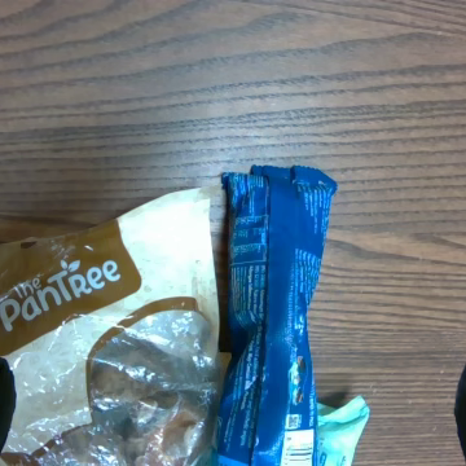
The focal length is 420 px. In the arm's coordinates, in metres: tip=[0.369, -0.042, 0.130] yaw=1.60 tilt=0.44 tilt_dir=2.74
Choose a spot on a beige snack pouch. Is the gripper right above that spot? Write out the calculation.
Beige snack pouch: at (86, 303)
Where the gripper would land: (183, 292)
Error right in the image ≈ -0.044 m
Error up in the image ≈ -0.003 m
Image right, in the arm's axes = (cos(yaw), sin(yaw)) = (cos(1.60), sin(1.60)) = (-0.029, 1.000)
Image up, in the arm's axes = (-sin(yaw), cos(yaw)) = (-1.000, -0.029)
Move = error right * image right + error up * image up = -0.044 * (-0.029, 1.000) + (-0.003) * (-1.000, -0.029) = (0.004, -0.044) m
Target = tip + move = (0.369, -0.042) + (0.004, -0.044) = (0.373, -0.086) m
Distance to move = sqrt(0.004^2 + (-0.044)^2) = 0.044 m
Lined up (within 0.02 m)? 0.044 >= 0.02, so no
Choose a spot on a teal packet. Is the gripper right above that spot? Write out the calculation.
Teal packet: at (341, 422)
Where the gripper would land: (183, 292)
Error right in the image ≈ 0.089 m
Error up in the image ≈ -0.080 m
Image right, in the arm's axes = (cos(yaw), sin(yaw)) = (cos(1.60), sin(1.60)) = (-0.029, 1.000)
Image up, in the arm's axes = (-sin(yaw), cos(yaw)) = (-1.000, -0.029)
Move = error right * image right + error up * image up = 0.089 * (-0.029, 1.000) + (-0.080) * (-1.000, -0.029) = (0.077, 0.091) m
Target = tip + move = (0.369, -0.042) + (0.077, 0.091) = (0.446, 0.049) m
Distance to move = sqrt(0.077^2 + 0.091^2) = 0.119 m
Lined up (within 0.02 m)? 0.119 >= 0.02, so no
